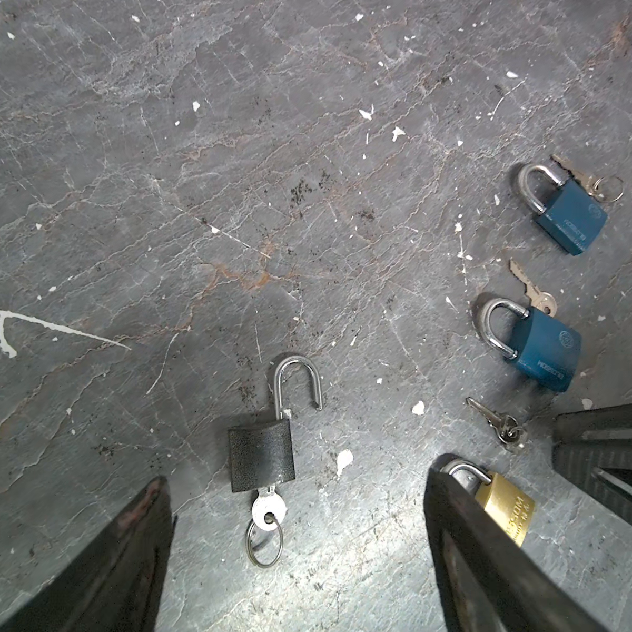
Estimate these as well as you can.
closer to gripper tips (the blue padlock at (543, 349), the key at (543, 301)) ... the blue padlock
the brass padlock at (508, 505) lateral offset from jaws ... 11.3 cm to the right
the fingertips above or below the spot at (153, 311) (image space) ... below
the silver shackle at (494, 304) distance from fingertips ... 17.6 cm
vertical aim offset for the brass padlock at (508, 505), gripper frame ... 9.1 cm down
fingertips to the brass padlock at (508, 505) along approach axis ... 6.1 cm
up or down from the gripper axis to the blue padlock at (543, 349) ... down
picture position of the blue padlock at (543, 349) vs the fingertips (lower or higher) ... higher
